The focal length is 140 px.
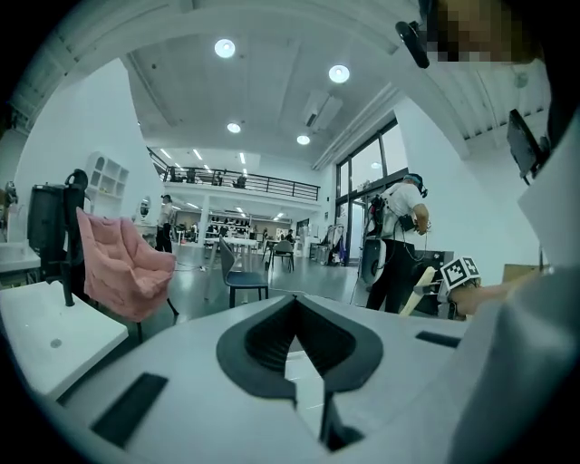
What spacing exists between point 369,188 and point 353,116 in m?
2.892

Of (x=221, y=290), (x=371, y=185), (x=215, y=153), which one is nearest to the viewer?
(x=221, y=290)

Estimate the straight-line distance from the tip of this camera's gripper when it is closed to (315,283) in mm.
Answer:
2711

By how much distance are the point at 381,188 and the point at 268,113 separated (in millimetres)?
5004

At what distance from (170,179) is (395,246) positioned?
8.139m

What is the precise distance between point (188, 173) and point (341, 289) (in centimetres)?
758.7

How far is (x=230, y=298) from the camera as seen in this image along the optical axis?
3.532 feet

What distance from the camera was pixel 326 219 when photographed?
580.4 centimetres

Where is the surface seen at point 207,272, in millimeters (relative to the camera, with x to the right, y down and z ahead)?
(-1664, 837, 2349)

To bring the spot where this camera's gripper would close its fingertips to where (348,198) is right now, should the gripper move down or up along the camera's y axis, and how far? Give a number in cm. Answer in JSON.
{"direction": "up", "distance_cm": 120.1}

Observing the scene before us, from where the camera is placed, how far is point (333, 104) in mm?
3324

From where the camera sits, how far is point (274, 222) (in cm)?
708.4

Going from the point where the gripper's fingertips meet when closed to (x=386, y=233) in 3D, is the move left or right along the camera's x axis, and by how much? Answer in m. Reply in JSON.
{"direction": "right", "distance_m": 0.835}

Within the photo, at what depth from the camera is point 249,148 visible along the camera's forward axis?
6.130 m

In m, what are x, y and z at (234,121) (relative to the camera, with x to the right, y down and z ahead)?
(-2.495, -4.632, 4.705)

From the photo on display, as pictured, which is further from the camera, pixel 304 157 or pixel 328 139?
pixel 304 157

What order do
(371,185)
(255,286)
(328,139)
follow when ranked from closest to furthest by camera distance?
(255,286) < (371,185) < (328,139)

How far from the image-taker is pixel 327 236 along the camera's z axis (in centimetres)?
544.5

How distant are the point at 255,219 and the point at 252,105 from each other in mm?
5145

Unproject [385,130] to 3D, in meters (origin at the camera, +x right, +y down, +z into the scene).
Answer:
(2.848, -3.024, 3.151)

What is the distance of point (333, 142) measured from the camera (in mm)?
4705

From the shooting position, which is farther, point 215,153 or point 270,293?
point 215,153

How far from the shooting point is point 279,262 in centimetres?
451.8

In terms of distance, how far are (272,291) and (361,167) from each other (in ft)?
15.966

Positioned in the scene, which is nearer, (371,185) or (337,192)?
(371,185)

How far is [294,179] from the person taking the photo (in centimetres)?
659.1

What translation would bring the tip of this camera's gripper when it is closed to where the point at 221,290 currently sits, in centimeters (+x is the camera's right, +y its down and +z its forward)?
(-101.6, 81.6, 161.5)
